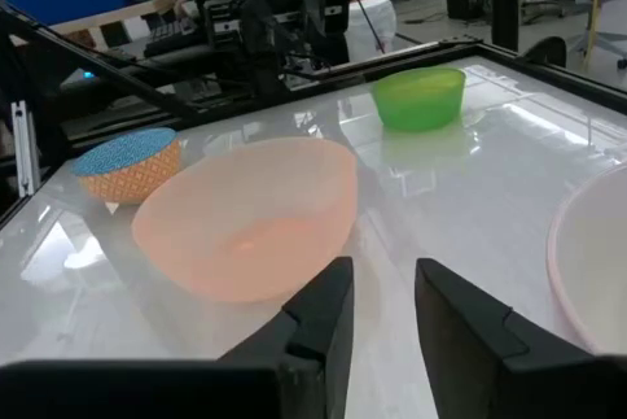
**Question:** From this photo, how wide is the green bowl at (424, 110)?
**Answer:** Close to 11 centimetres.

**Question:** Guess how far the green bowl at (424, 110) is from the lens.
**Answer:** Depth: 51 centimetres.

